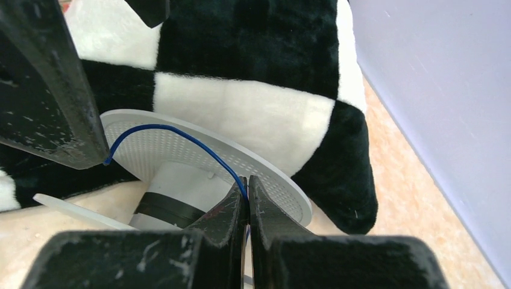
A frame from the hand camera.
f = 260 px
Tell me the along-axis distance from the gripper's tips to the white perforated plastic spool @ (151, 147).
Approx. 4.7 cm.
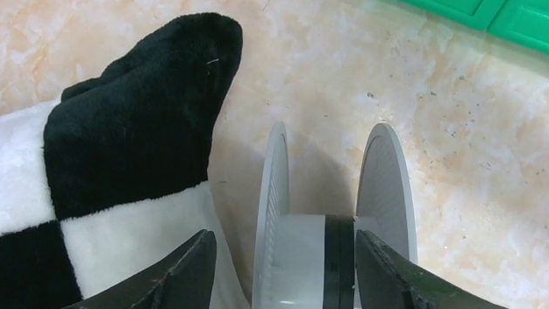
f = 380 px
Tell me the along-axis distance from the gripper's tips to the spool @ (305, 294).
Approx. 0.7 cm.
